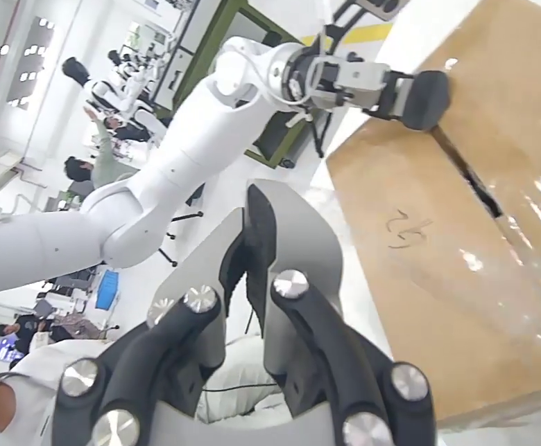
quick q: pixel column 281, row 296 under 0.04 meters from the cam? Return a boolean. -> false
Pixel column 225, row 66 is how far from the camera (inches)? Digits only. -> 16.7
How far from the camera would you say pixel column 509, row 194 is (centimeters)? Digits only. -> 24.0
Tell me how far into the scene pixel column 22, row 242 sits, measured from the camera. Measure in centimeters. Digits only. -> 37.4
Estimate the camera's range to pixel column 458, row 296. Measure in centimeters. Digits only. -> 24.2
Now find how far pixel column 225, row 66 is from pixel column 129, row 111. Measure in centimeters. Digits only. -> 273.5
